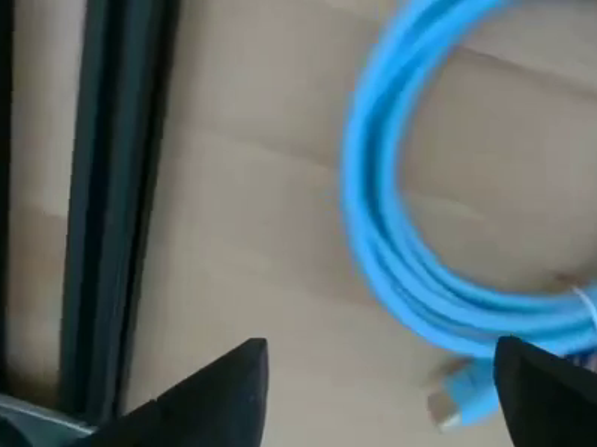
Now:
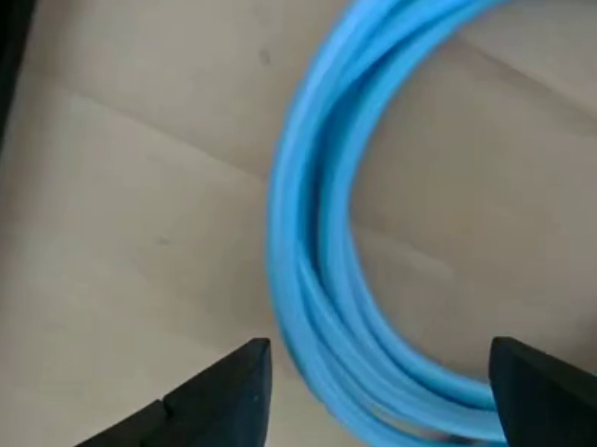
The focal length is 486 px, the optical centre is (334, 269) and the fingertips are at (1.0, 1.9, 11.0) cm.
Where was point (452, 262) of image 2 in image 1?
[479, 205]
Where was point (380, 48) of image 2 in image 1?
[405, 60]
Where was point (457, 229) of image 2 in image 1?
[479, 181]
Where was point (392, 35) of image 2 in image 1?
[413, 49]
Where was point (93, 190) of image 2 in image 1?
[219, 195]
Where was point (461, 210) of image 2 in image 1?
[481, 167]
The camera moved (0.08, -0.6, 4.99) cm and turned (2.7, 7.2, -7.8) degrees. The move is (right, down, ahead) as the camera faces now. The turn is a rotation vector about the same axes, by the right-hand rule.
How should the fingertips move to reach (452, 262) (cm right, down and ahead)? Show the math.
Same point in image 1: (479, 205)
Lens distortion: small
Corrected for the turn = (479, 205) rotated by (-2.7, -7.2, 7.8) degrees = (420, 245)
Parallax in x = 420 - 452 = -32 px
Pixels from centre = 420 - 334 = 86 px
Depth = (focal length * move right - pixels from centre * move ahead) / parallax = (486 * 0.08 - 86 * 4.99) / (-32) = (38.88 - 429.14) / (-32) = -390.26 / (-32) = 12.2 cm
Right of the camera = (x - centre x) * depth / focal length = (452 - 334) * 12.2 / 486 = 3.0 cm
Down from the camera = (y - centre y) * depth / focal length = (262 - 269) * 12.2 / 486 = -0.2 cm
Offset = (right, down, depth) - fingertips = (3.0, -0.2, 12.2) - (1.0, 1.9, 11.0) = (2.0, -2.1, 1.2) cm
If I closed now, would that point be between the fingertips? no
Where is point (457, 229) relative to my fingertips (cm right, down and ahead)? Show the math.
Same point in image 1: (479, 181)
Lens distortion: small
Corrected for the turn = (479, 181) rotated by (-2.7, -7.2, 7.8) degrees = (423, 222)
Parallax in x = 423 - 457 = -34 px
Pixels from centre = 423 - 334 = 89 px
Depth = (focal length * move right - pixels from centre * move ahead) / parallax = (486 * 0.08 - 89 * 4.99) / (-34) = (38.88 - 444.11) / (-34) = -405.23 / (-34) = 11.9 cm
Right of the camera = (x - centre x) * depth / focal length = (457 - 334) * 11.9 / 486 = 3.0 cm
Down from the camera = (y - centre y) * depth / focal length = (229 - 269) * 11.9 / 486 = -1.0 cm
Offset = (right, down, depth) - fingertips = (3.0, -1.0, 11.9) - (1.0, 1.9, 11.0) = (2.0, -2.9, 0.9) cm
If I closed now, would that point be between the fingertips? no
